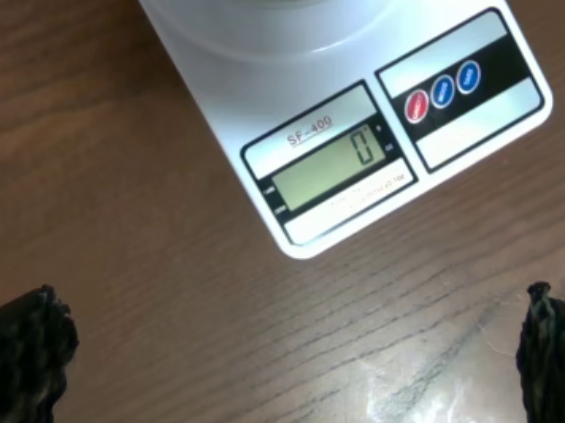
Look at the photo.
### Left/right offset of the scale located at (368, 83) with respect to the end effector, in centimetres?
Just about 3.2cm to the right.

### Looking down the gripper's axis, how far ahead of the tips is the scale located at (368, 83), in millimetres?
Approx. 160mm.

